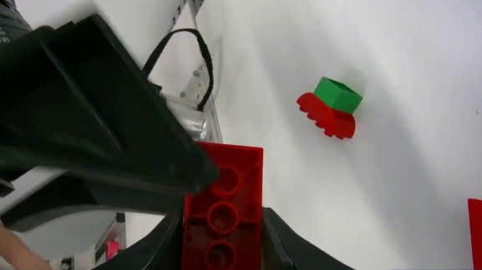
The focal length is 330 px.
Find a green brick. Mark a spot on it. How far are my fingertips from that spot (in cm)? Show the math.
Where the fingertips would meet: at (220, 215), depth ≈ 14.9 cm
Green brick: at (338, 97), depth ≈ 30.5 cm
Ahead = object depth − fingertip depth = 30.5 − 14.9 = 15.6 cm
Right of the fingertips ≈ 10.7 cm
Down from the fingertips ≈ -8.8 cm
Total distance = √(ahead² + right² + down²) = √(15.6² + 10.7² + (-8.8)²) = 20.9 cm
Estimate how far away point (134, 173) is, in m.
0.113
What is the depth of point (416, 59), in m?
0.276
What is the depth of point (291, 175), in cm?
38.9
